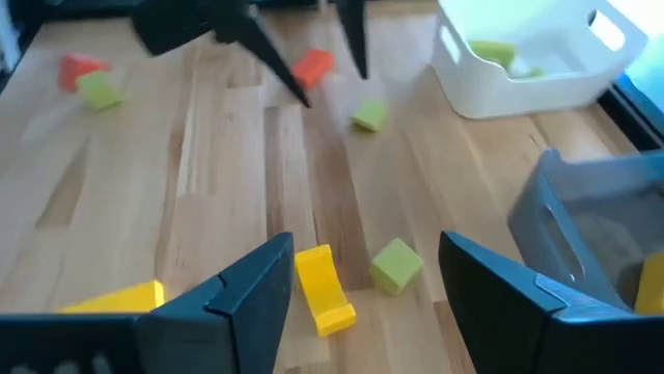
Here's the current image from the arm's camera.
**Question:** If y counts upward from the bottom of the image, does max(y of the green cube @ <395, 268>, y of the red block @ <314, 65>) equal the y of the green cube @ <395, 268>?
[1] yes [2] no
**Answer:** [2]

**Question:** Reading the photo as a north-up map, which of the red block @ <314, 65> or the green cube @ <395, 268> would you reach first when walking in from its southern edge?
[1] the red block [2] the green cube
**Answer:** [2]

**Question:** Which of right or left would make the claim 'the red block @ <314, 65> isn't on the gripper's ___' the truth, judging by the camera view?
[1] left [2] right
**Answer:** [2]

